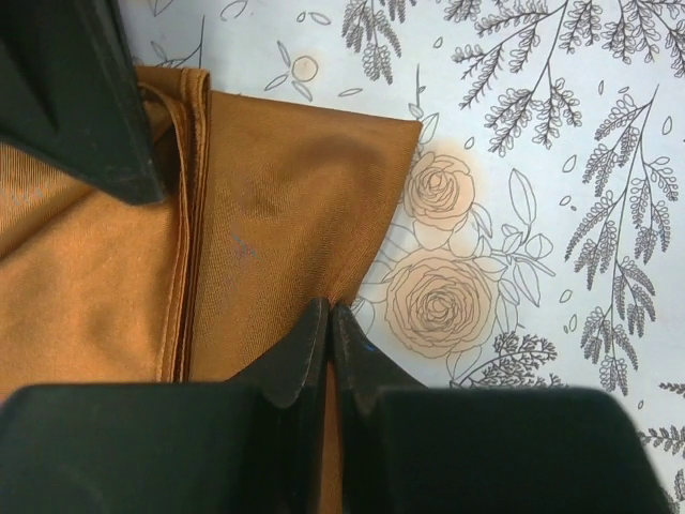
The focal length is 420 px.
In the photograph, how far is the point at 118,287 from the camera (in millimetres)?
151

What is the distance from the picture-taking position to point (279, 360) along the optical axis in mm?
91

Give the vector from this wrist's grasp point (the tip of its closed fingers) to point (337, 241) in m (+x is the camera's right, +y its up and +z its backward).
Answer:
(0.003, 0.025, 0.000)

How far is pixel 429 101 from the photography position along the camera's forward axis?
15.0 cm

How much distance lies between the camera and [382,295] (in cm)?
15.4

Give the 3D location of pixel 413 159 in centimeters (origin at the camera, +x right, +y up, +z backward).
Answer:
(2.9, 3.7, -15.1)

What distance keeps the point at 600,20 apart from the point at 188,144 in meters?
0.153

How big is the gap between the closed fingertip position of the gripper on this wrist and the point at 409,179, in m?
0.055

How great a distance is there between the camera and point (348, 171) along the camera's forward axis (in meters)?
0.147

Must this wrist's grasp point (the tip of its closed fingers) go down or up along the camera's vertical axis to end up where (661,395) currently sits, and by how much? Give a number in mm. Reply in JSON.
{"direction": "down", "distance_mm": 32}

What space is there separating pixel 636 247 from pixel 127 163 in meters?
0.177

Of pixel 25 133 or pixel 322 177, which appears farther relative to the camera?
pixel 322 177

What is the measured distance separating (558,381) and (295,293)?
10.2 centimetres

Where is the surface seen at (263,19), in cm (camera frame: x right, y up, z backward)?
(-2.5, 8.7, -15.1)

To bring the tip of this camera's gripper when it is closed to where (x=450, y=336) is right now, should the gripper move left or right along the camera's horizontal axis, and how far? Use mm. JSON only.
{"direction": "right", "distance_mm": 44}

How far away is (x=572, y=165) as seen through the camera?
150 mm

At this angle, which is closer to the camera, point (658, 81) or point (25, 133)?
point (25, 133)

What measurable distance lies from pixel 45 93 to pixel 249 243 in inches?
2.85

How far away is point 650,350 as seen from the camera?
0.499 feet

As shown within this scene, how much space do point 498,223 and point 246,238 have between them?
0.091 metres

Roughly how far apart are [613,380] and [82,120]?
0.196m

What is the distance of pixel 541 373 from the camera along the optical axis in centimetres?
15.3

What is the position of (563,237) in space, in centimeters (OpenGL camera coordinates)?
(8.3, 0.9, -15.1)

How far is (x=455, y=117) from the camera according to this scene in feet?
0.494
